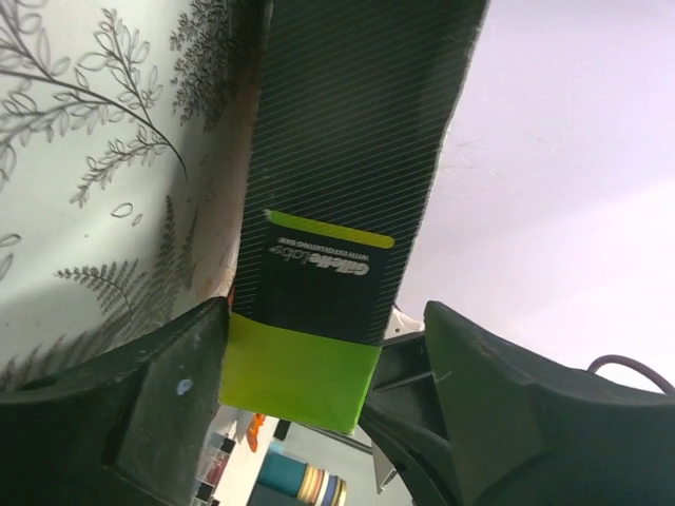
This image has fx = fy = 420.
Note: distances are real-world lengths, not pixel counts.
Operator: Between point [515, 462] and point [518, 45], how far is it? Roughly is fine. Say it as you would aloud.
Robot: thirty inches
Operator: What depth would a depth sensor at the camera report for point [518, 45]? Roughly is fine. Say it as you would aloud.
Robot: twenty-six inches
Operator: Who is nearer to the camera, point [543, 239] or point [515, 462]?
Robot: point [515, 462]
Operator: How far is point [543, 239] from point [307, 237]? Roughly is fine. Say it as you would aloud.
Robot: thirty-two inches
Operator: What's the range from the camera to point [77, 269]? Roughly is fine. Say it as you would aloud.
Robot: four inches
Operator: what is distance of point [307, 237] to the camera
Roughly is fine. Say it as you would aloud.
Robot: five inches
